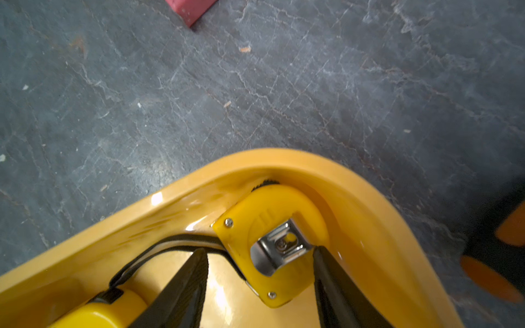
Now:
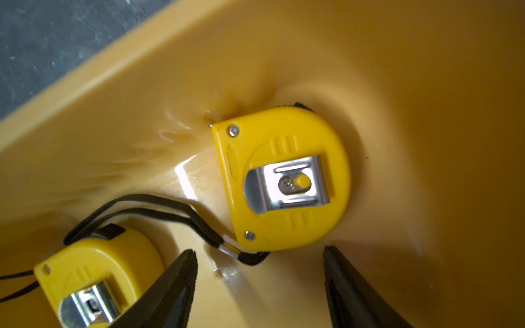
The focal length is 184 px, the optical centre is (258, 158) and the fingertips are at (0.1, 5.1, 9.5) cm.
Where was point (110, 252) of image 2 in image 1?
[110, 315]
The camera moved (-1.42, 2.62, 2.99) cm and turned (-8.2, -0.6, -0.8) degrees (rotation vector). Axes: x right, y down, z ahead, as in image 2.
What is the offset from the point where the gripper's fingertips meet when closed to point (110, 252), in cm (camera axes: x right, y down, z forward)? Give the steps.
In image 1: (110, 315)
Lens distortion: small, but non-square pixels can throw off triangulation
Depth by eye: about 9.1 cm
Right of the camera: about -7.4 cm
Down from the camera: about 4.4 cm
Offset = (right, down, depth) - fingertips = (-7.4, 4.4, 9.1) - (0.1, 5.1, 9.5) = (-7.5, -0.7, -0.4) cm
Between the fingers? no
